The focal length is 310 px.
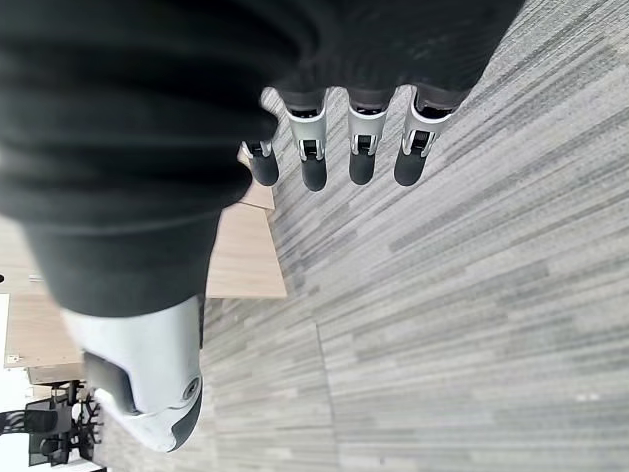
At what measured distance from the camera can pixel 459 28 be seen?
0.221 feet

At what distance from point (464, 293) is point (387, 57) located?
67.5 cm

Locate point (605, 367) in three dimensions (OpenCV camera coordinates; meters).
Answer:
(0.441, 0.200, 0.481)

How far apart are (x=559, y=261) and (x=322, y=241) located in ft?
2.065

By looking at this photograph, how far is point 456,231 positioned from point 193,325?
2.314ft

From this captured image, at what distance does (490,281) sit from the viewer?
2.048 feet

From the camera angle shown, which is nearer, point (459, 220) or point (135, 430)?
point (135, 430)

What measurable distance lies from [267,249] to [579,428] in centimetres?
93.8

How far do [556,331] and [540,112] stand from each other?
38.6 centimetres

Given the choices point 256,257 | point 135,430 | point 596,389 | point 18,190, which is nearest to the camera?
point 18,190

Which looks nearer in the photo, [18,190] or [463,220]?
[18,190]

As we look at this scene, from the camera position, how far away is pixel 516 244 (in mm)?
597

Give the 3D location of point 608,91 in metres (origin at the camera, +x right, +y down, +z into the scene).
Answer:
(0.464, -0.228, 0.518)

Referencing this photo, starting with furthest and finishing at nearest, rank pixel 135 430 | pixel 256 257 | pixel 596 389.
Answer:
1. pixel 256 257
2. pixel 596 389
3. pixel 135 430

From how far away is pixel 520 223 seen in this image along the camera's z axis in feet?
1.958

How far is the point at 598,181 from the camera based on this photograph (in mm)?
516

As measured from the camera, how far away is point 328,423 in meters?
0.923

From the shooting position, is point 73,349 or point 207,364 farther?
point 207,364

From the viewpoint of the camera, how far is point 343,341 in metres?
0.915

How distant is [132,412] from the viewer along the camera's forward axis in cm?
5.9

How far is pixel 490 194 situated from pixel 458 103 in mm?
608

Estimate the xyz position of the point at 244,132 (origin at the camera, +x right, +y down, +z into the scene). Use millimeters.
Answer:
(-14, -20, 62)

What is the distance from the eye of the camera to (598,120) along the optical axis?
525 millimetres
